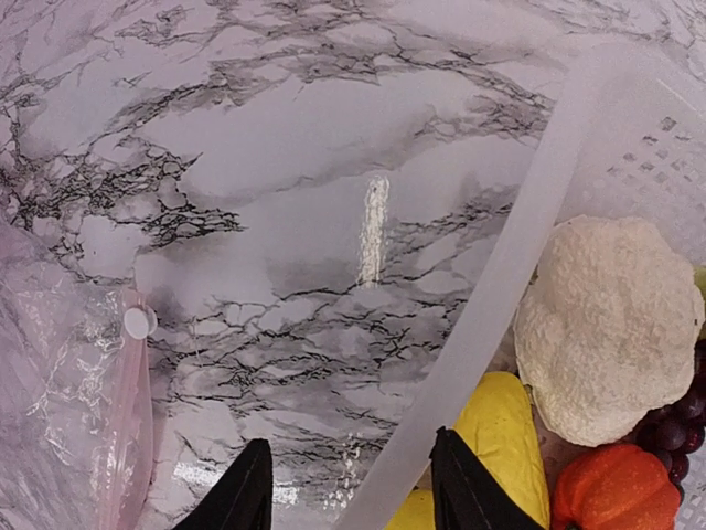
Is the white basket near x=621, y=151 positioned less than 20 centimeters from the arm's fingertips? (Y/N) N
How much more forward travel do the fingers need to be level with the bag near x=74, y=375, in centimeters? Around 10 centimeters to go.
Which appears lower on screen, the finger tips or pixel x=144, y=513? Pixel x=144, y=513 is lower in the picture.
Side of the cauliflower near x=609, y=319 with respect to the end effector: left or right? Confirmed: right.
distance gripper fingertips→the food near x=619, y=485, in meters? My estimate: 0.14 meters.
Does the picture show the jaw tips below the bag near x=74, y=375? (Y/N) Y.
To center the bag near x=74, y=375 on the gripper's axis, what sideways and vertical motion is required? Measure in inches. Aligning the claw with the bag near x=74, y=375 in the gripper's frame takes 7 inches to the left and 3 inches down.
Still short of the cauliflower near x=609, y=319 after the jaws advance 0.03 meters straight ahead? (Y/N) Y
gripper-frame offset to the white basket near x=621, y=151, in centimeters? It's 19 centimeters to the right, 7 centimeters up and 15 centimeters forward in the gripper's frame.
